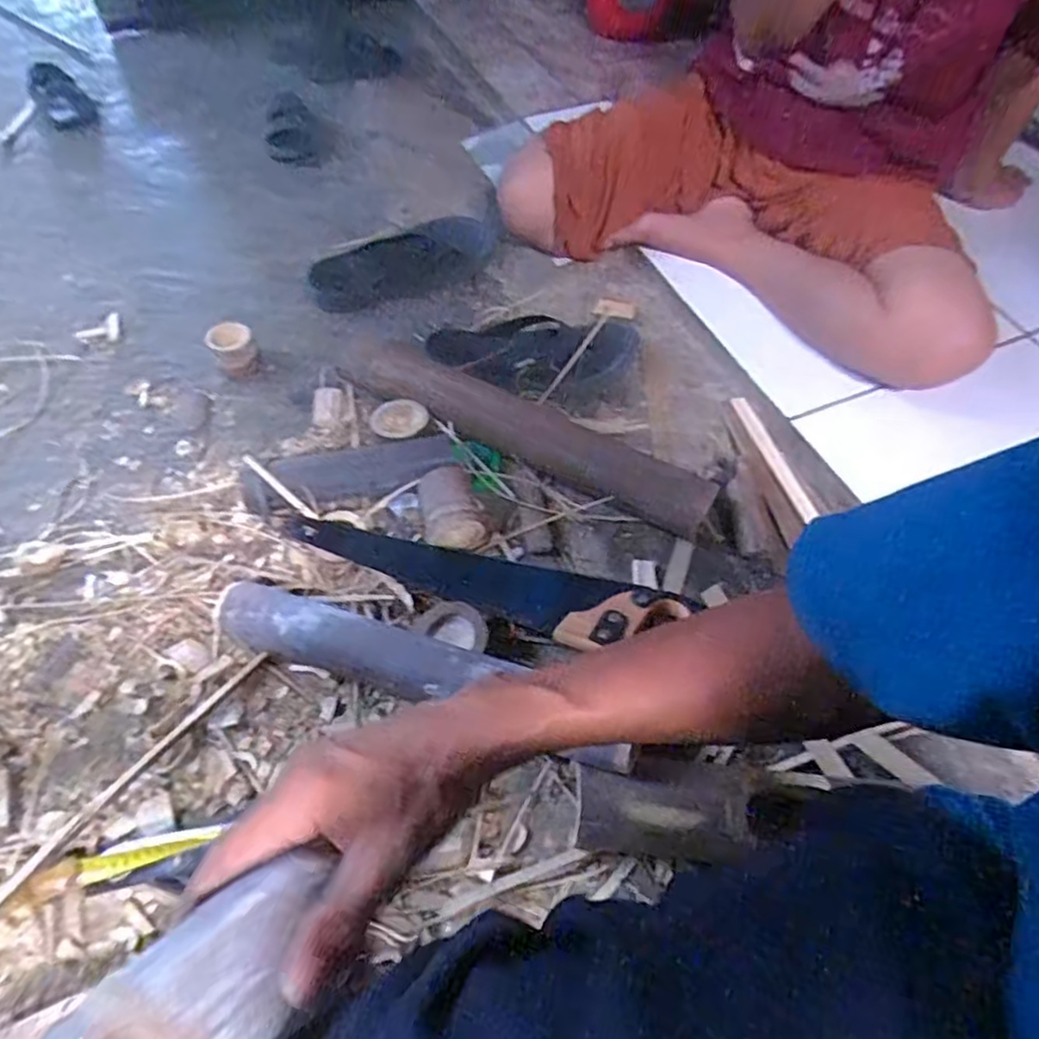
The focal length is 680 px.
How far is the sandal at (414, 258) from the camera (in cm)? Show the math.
Opposite edges: (313, 292), (498, 236)
Actual size ~ 28.0 cm
Apparent size = sqrt((498 - 313)**2 + (292 - 236)**2) = 193 px
Depth = focal length * actual size / apparent size = 680 * 28.0 / 193 = 98.7 cm
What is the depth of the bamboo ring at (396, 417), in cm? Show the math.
Opposite edges: (369, 419), (430, 419)
Actual size ~ 7.5 cm
Apparent size = 430 - 369 = 61 px
Depth = focal length * actual size / apparent size = 680 * 7.5 / 61 = 83.6 cm
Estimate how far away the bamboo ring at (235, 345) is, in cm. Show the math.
Opposite edges: (206, 347), (258, 347)
Actual size ~ 6.7 cm
Apparent size = 258 - 206 = 52 px
Depth = focal length * actual size / apparent size = 680 * 6.7 / 52 = 87.6 cm
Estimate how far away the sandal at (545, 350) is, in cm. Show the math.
Opposite edges: (424, 347), (637, 347)
Actual size ~ 28.3 cm
Apparent size = 637 - 424 = 213 px
Depth = focal length * actual size / apparent size = 680 * 28.3 / 213 = 90.3 cm
